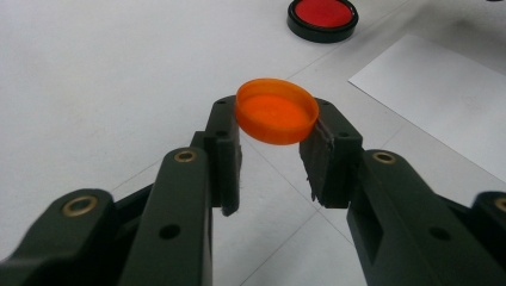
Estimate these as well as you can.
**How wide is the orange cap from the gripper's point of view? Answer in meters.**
I'd put it at 0.033 m.

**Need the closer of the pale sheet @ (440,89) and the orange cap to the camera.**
The orange cap, by the look of it.

